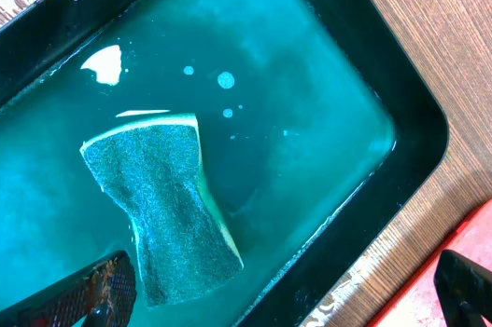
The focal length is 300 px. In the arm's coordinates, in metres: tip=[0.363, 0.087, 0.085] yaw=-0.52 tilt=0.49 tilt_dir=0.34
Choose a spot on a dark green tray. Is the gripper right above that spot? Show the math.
Dark green tray: at (51, 28)
Spot straight below the gripper: (232, 201)
Offset right in the image ≈ -0.081 m
Offset up in the image ≈ 0.087 m
Image right, in the arm's axes = (cos(yaw), sin(yaw)) = (cos(-0.52), sin(-0.52)) = (0.868, -0.497)
Image up, in the arm's axes = (-sin(yaw), cos(yaw)) = (0.497, 0.868)
Move = offset right × image right + offset up × image up = -0.081 × (0.868, -0.497) + 0.087 × (0.497, 0.868) = (-0.027, 0.116) m
Goal = tip + move = (0.363, 0.087) + (-0.027, 0.116) = (0.336, 0.203) m
Distance to move = √((-0.027)² + 0.116²) = 0.119 m
Lined up (within 0.02 m)? 0.119 ≥ 0.02, so no
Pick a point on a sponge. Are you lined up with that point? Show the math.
Sponge: at (142, 158)
Spot straight below the gripper: (232, 201)
Offset right in the image ≈ -0.046 m
Offset up in the image ≈ 0.030 m
Image right, in the arm's axes = (cos(yaw), sin(yaw)) = (cos(-0.52), sin(-0.52)) = (0.868, -0.497)
Image up, in the arm's axes = (-sin(yaw), cos(yaw)) = (0.497, 0.868)
Move = offset right × image right + offset up × image up = -0.046 × (0.868, -0.497) + 0.030 × (0.497, 0.868) = (-0.025, 0.049) m
Goal = tip + move = (0.363, 0.087) + (-0.025, 0.049) = (0.338, 0.136) m
Distance to move = √((-0.025)² + 0.049²) = 0.055 m
Lined up (within 0.02 m)? 0.055 ≥ 0.02, so no
